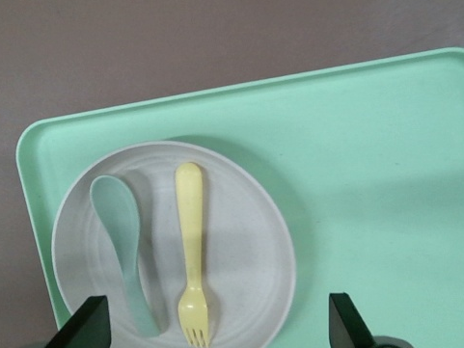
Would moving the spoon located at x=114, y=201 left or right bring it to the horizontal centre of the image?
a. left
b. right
b.
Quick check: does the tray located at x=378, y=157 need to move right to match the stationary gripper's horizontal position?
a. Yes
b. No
b.
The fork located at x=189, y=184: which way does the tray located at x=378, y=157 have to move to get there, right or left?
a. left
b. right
a.
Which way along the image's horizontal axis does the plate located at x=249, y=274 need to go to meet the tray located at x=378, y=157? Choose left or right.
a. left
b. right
b.
